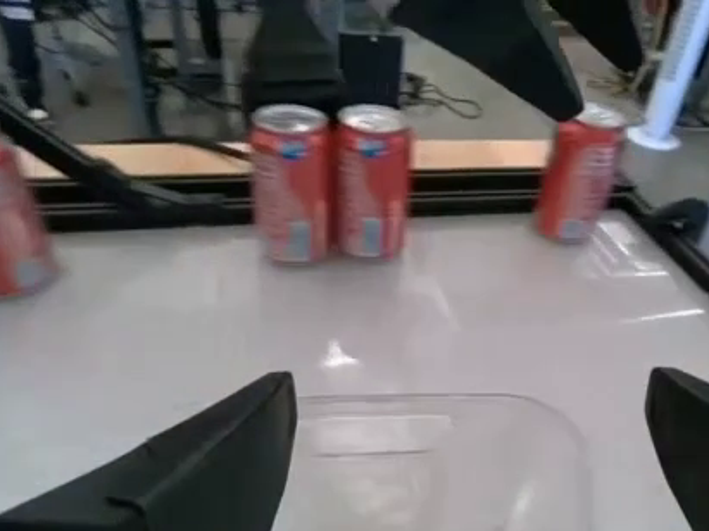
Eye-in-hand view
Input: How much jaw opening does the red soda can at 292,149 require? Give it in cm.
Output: approx. 5.8 cm
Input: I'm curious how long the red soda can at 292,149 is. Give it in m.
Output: approx. 0.127 m
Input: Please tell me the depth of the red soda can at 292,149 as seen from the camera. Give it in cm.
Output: approx. 41.9 cm
